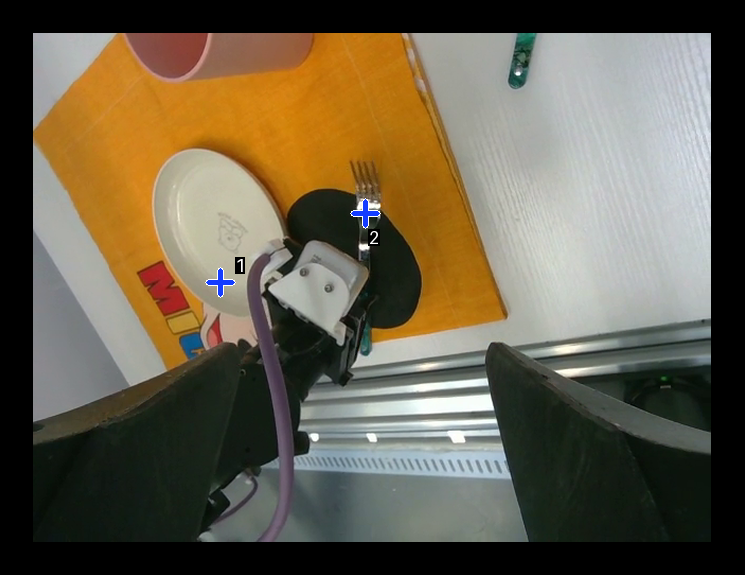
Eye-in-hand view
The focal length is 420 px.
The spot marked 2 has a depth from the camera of 39.3 centimeters.
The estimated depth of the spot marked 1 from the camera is 52.5 centimeters.
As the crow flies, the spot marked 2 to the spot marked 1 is 23.7 centimeters.
